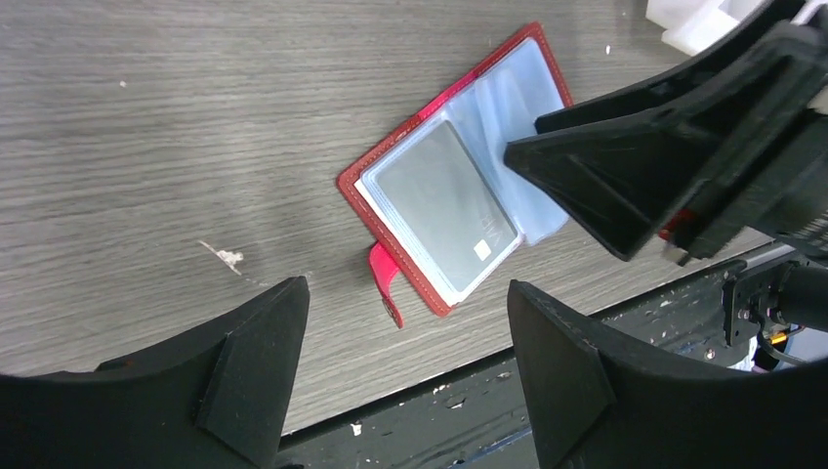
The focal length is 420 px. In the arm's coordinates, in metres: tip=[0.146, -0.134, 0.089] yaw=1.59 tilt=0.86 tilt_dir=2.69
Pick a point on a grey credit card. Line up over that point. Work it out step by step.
Grey credit card: pixel (439, 207)
Going straight down, the gripper lands at: (335, 253)
Gap right in the picture ≈ 0.058 m
Gap up in the picture ≈ 0.023 m
Picture right, in the arm's axes = (cos(yaw), sin(yaw)) = (cos(1.59), sin(1.59)) = (-0.019, 1.000)
Picture up, in the arm's axes = (-sin(yaw), cos(yaw)) = (-1.000, -0.019)
Move = gap right * picture right + gap up * picture up = 0.058 * (-0.019, 1.000) + 0.023 * (-1.000, -0.019) = (-0.024, 0.058) m
New position = tip + move = (0.146, -0.134) + (-0.024, 0.058) = (0.122, -0.076) m
Length of the move = sqrt((-0.024)^2 + 0.058^2) = 0.063 m
Lined up before moving (within 0.02 m)? 0.063 >= 0.02, so no
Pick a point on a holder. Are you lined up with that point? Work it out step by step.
Holder: pixel (459, 128)
Going straight down, the gripper lands at: (335, 253)
Gap right in the picture ≈ 0.069 m
Gap up in the picture ≈ 0.067 m
Picture right, in the arm's axes = (cos(yaw), sin(yaw)) = (cos(1.59), sin(1.59)) = (-0.019, 1.000)
Picture up, in the arm's axes = (-sin(yaw), cos(yaw)) = (-1.000, -0.019)
Move = gap right * picture right + gap up * picture up = 0.069 * (-0.019, 1.000) + 0.067 * (-1.000, -0.019) = (-0.068, 0.068) m
New position = tip + move = (0.146, -0.134) + (-0.068, 0.068) = (0.078, -0.066) m
Length of the move = sqrt((-0.068)^2 + 0.068^2) = 0.096 m
Lined up (within 0.02 m)? 0.096 >= 0.02, so no
